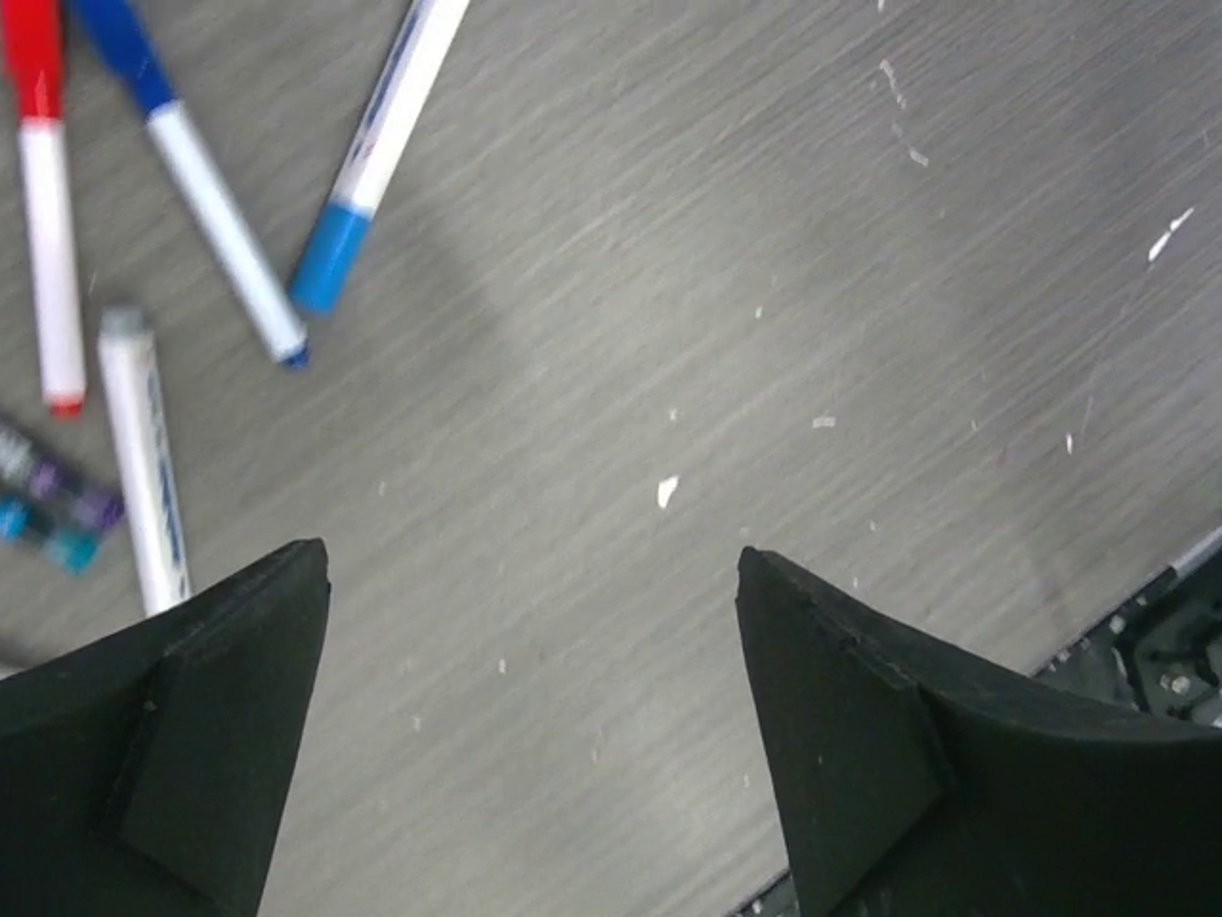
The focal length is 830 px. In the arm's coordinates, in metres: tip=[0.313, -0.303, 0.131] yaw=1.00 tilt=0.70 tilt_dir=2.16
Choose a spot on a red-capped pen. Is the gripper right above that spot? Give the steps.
Red-capped pen: pixel (46, 132)
Where the gripper would land: (418, 438)
Error right in the picture ≈ -0.088 m
Error up in the picture ≈ 0.084 m
Picture right, in the arm's axes = (cos(yaw), sin(yaw)) = (cos(1.00), sin(1.00)) = (0.540, 0.841)
Picture up, in the arm's axes = (-sin(yaw), cos(yaw)) = (-0.841, 0.540)
Move = error right × picture right + error up × picture up = -0.088 × (0.540, 0.841) + 0.084 × (-0.841, 0.540) = (-0.118, -0.029) m
New position = tip + move = (0.313, -0.303) + (-0.118, -0.029) = (0.195, -0.332) m
Distance to move = √((-0.118)² + (-0.029)²) = 0.122 m
Lined up (within 0.02 m)? 0.122 ≥ 0.02, so no
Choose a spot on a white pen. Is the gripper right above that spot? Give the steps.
White pen: pixel (130, 377)
Where the gripper would land: (418, 438)
Error right in the picture ≈ -0.076 m
Error up in the picture ≈ 0.024 m
Picture right, in the arm's axes = (cos(yaw), sin(yaw)) = (cos(1.00), sin(1.00)) = (0.540, 0.841)
Picture up, in the arm's axes = (-sin(yaw), cos(yaw)) = (-0.841, 0.540)
Move = error right × picture right + error up × picture up = -0.076 × (0.540, 0.841) + 0.024 × (-0.841, 0.540) = (-0.061, -0.051) m
New position = tip + move = (0.313, -0.303) + (-0.061, -0.051) = (0.252, -0.354) m
Distance to move = √((-0.061)² + (-0.051)²) = 0.080 m
Lined up (within 0.02 m)? 0.080 ≥ 0.02, so no
